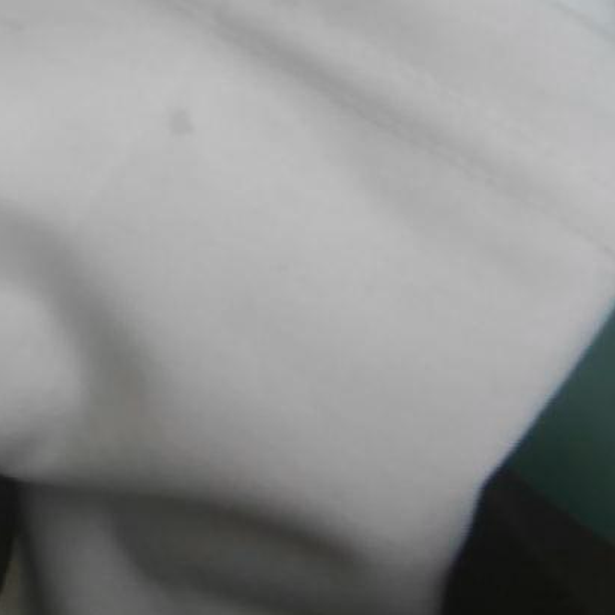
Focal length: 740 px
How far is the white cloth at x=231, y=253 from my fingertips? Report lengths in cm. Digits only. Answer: 4.4
